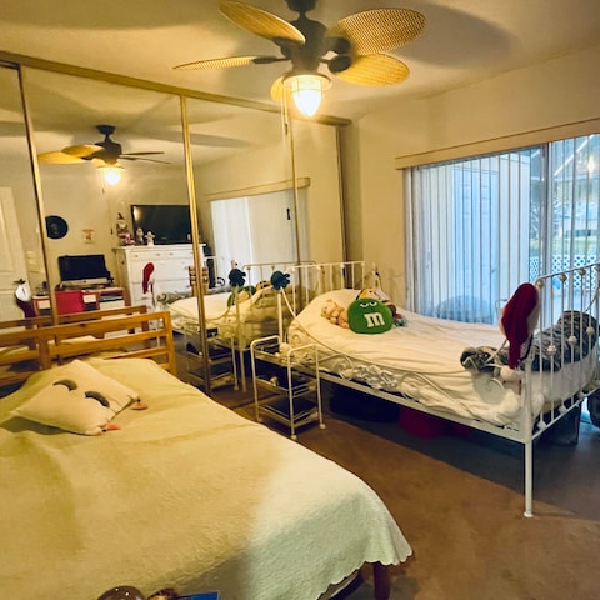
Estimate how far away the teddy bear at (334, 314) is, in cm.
333.2
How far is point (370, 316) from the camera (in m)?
3.12
